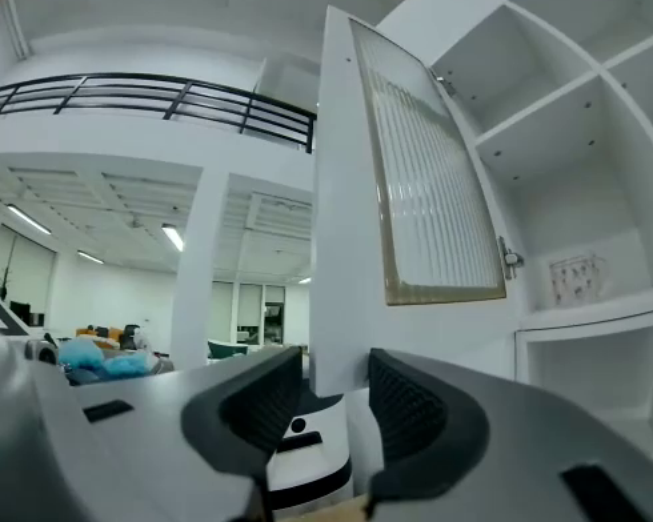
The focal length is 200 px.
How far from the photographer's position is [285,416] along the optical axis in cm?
8.9

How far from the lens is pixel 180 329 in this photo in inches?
43.27

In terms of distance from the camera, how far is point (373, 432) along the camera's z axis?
740 mm

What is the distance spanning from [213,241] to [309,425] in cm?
124.2

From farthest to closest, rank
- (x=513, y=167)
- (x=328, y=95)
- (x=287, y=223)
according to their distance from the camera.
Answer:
(x=287, y=223) → (x=513, y=167) → (x=328, y=95)

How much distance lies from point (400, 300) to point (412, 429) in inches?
3.01

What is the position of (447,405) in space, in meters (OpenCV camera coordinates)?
(0.037, 0.046, 0.050)

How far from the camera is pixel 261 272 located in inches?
196.44

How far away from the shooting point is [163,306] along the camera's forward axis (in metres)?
3.964

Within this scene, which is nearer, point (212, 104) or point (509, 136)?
point (509, 136)

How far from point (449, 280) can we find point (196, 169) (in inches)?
73.42

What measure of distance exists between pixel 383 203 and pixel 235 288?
633.6 centimetres

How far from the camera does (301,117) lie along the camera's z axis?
2189 millimetres

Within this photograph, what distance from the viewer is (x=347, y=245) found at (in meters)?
0.126

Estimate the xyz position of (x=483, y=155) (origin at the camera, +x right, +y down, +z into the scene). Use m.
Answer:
(0.300, -0.203, 0.297)

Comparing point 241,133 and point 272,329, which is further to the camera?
point 272,329

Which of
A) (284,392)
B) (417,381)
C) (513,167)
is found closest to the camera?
(417,381)

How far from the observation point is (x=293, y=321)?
611.8 cm

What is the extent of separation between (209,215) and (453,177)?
1.525 metres

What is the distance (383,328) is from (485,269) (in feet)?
0.530

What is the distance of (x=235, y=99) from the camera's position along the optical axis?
1.830 metres

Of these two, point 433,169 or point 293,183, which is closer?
point 433,169

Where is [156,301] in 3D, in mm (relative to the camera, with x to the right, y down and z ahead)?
(-3940, 971, 3906)
